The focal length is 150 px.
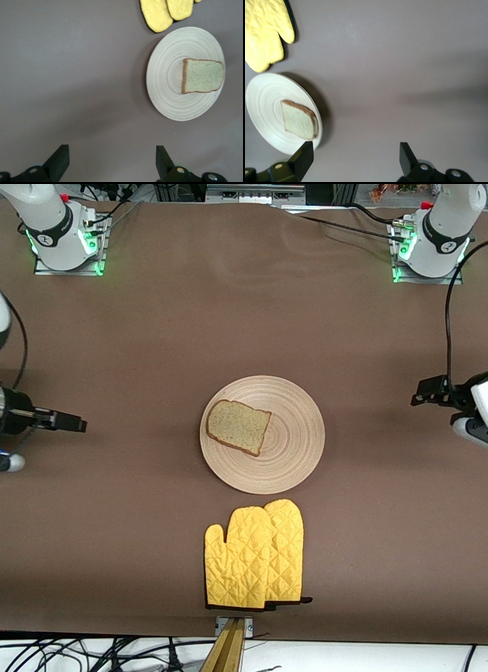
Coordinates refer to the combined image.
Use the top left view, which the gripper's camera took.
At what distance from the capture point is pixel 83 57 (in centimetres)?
39.6

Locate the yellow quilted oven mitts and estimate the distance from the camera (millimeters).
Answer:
(167, 11), 428 millimeters

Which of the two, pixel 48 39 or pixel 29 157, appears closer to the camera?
pixel 48 39

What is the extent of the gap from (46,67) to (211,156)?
0.694 m

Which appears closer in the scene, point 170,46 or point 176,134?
point 170,46

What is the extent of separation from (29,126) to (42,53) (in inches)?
7.67

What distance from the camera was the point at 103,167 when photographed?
46.9 centimetres

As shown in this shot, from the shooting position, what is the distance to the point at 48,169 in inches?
4.42

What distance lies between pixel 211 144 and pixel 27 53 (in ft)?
2.336

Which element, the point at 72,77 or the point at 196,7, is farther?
the point at 196,7

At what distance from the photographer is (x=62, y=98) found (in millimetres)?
398

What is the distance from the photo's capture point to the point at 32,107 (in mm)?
380

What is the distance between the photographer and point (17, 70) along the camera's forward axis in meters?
0.356

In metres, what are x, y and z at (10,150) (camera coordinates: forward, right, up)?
(0.382, -0.293, -0.151)

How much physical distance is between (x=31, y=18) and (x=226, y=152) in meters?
0.846

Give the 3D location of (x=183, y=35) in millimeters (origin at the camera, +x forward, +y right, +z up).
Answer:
(446, 186, 174)

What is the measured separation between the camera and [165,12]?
427mm

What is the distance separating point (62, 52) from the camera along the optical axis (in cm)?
37.9
